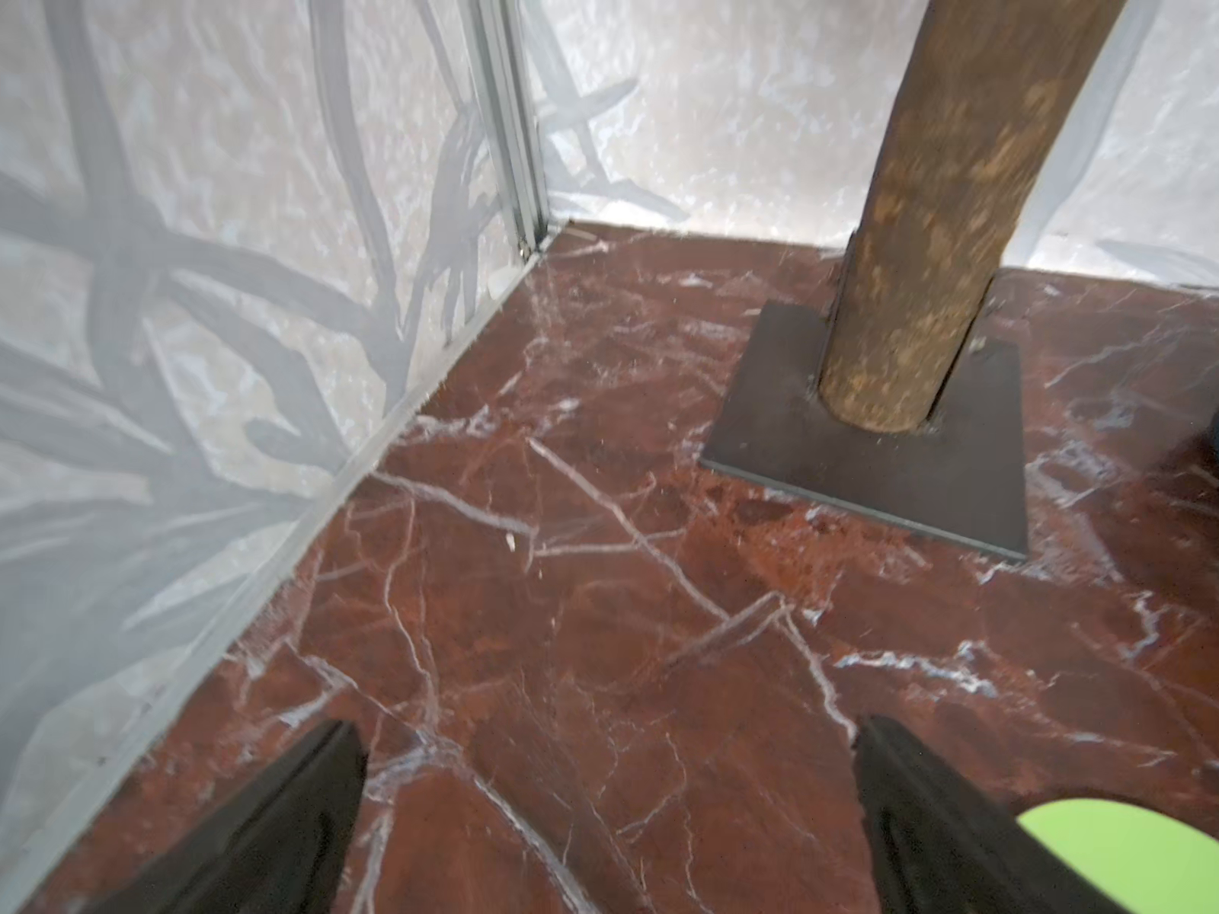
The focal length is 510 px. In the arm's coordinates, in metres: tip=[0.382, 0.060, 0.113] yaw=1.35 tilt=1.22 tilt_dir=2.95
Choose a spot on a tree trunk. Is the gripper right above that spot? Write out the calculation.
Tree trunk: at (926, 237)
Where the gripper would land: (629, 842)
Error right in the picture ≈ 0.123 m
Error up in the picture ≈ 0.160 m
Picture right, in the arm's axes = (cos(yaw), sin(yaw)) = (cos(1.35), sin(1.35)) = (0.219, 0.976)
Picture up, in the arm's axes = (-sin(yaw), cos(yaw)) = (-0.976, 0.219)
Move = error right × picture right + error up × picture up = 0.123 × (0.219, 0.976) + 0.160 × (-0.976, 0.219) = (-0.129, 0.155) m
New position = tip + move = (0.382, 0.060) + (-0.129, 0.155) = (0.253, 0.215) m
Distance to move = √((-0.129)² + 0.155²) = 0.202 m
Lined up (within 0.02 m)? 0.202 ≥ 0.02, so no
